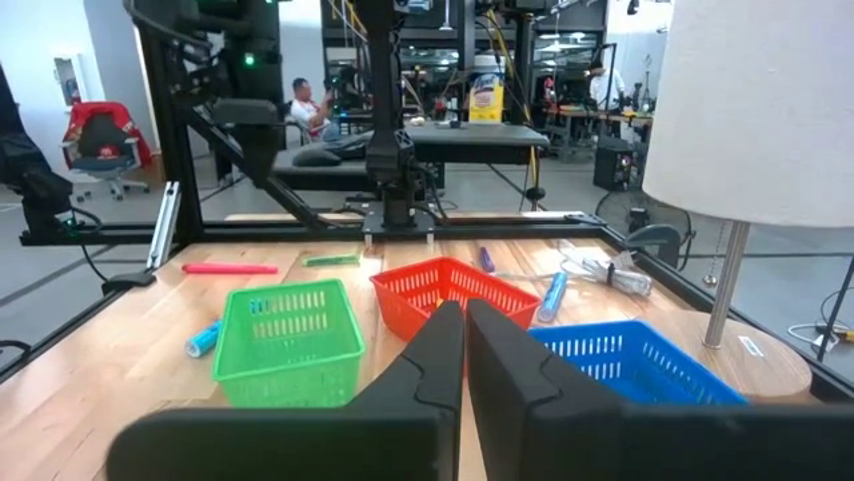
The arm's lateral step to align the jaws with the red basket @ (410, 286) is 2.5 cm left.
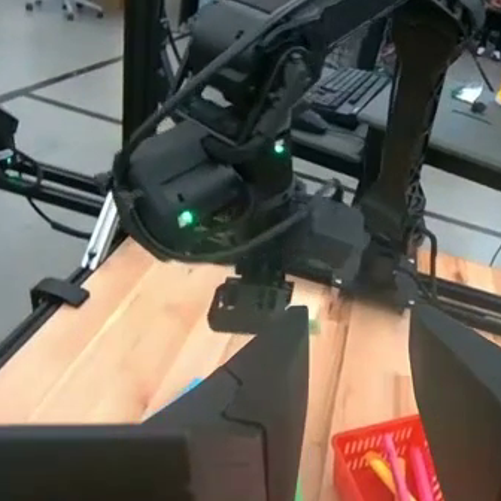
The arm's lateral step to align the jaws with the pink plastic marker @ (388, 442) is 5.8 cm right.
